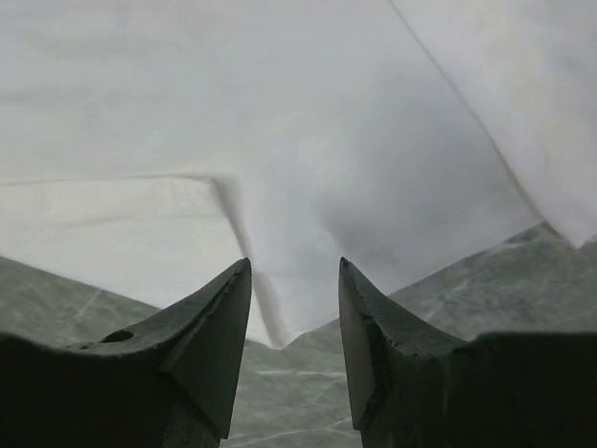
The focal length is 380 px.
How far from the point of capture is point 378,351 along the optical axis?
0.07 meters

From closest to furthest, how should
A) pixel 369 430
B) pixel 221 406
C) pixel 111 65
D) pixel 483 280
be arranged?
pixel 369 430
pixel 221 406
pixel 111 65
pixel 483 280

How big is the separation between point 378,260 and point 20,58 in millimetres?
201

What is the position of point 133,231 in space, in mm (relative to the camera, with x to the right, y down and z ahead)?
(-95, 4, 217)

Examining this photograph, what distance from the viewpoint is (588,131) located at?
16.7 cm

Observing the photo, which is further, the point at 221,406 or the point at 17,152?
the point at 17,152

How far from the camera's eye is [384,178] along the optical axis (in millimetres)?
187

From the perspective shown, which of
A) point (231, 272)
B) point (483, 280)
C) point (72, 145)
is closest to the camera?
point (231, 272)

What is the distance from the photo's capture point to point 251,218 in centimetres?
20.6

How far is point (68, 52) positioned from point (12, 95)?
3.9 cm

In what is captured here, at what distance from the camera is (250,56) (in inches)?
6.40

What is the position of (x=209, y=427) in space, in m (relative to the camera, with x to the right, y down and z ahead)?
(-0.021, 0.049, 0.090)

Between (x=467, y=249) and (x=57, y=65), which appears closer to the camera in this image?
(x=57, y=65)

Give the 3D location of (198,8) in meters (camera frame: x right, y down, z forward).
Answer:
(-0.041, -0.089, 0.154)

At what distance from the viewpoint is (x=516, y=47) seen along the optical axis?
5.97 inches

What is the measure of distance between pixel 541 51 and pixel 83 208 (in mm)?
237

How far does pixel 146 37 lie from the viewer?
16.2 cm

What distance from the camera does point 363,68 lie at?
16.1 cm

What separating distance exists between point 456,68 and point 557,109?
0.05m

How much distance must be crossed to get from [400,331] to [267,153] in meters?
0.13

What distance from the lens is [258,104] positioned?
17.3 cm

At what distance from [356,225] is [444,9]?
0.11 metres

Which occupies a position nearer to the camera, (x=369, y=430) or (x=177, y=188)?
(x=369, y=430)
